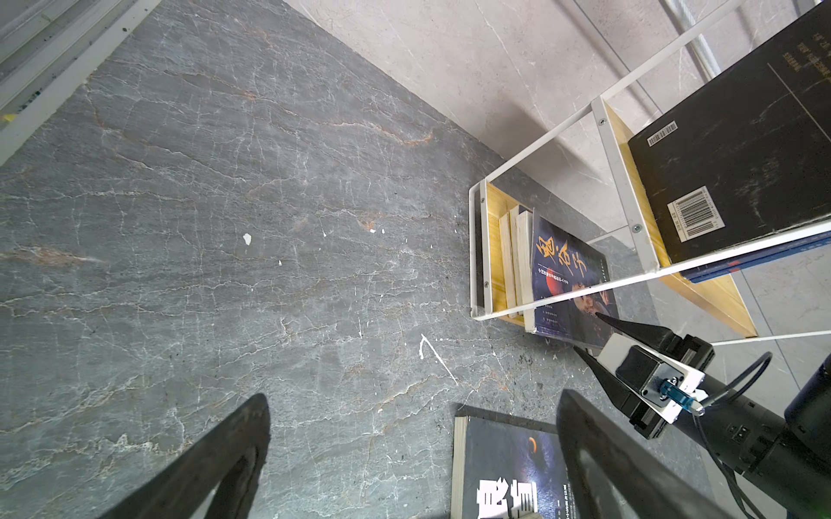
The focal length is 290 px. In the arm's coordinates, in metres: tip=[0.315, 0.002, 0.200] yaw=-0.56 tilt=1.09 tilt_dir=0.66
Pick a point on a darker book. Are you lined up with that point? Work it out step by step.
Darker book: pixel (731, 157)
Spot straight below the gripper: (289, 420)
Error right in the image ≈ 0.243 m
Error up in the image ≈ 0.168 m
Image right, in the arm's axes = (cos(yaw), sin(yaw)) = (cos(-0.56), sin(-0.56)) = (0.847, -0.531)
Image up, in the arm's axes = (-sin(yaw), cos(yaw)) = (0.531, 0.847)
Move = error right * image right + error up * image up = 0.243 * (0.847, -0.531) + 0.168 * (0.531, 0.847) = (0.295, 0.013) m
New position = tip + move = (0.315, 0.002) + (0.295, 0.013) = (0.610, 0.015) m
Distance to move = sqrt(0.295^2 + 0.013^2) = 0.295 m
Lined up (within 0.02 m)? 0.295 >= 0.02, so no
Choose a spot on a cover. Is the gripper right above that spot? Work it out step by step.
Cover: pixel (569, 267)
Spot straight below the gripper: (289, 420)
Error right in the image ≈ 0.311 m
Error up in the image ≈ 0.170 m
Image right, in the arm's axes = (cos(yaw), sin(yaw)) = (cos(-0.56), sin(-0.56)) = (0.847, -0.531)
Image up, in the arm's axes = (-sin(yaw), cos(yaw)) = (0.531, 0.847)
Move = error right * image right + error up * image up = 0.311 * (0.847, -0.531) + 0.170 * (0.531, 0.847) = (0.354, -0.021) m
New position = tip + move = (0.315, 0.002) + (0.354, -0.021) = (0.669, -0.019) m
Distance to move = sqrt(0.354^2 + (-0.021)^2) = 0.355 m
Lined up (within 0.02 m)? 0.355 >= 0.02, so no
